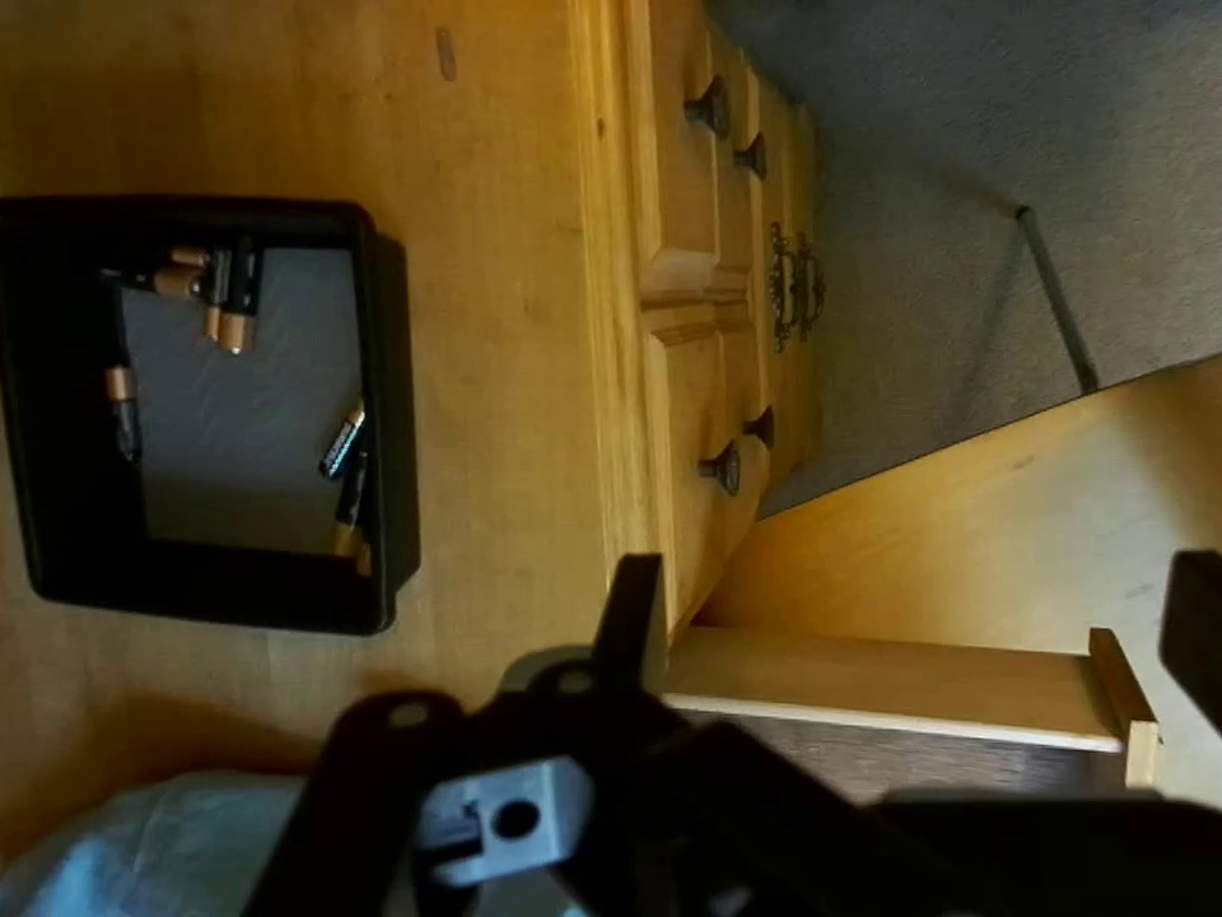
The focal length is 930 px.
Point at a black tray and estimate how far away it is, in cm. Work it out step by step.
Position in the image: (387, 381)
Opposite edges: (196, 198), (204, 622)
Size in pixels = sqrt((204 - 196)^2 + (622 - 198)^2) = 424 px
Real size ≈ 17.1 cm
Depth = focal length * real size / size in pixels = 930 * 17.1 / 424 = 37.5 cm
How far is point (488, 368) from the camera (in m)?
0.400
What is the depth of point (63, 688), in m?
0.483
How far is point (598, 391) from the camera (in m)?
0.393
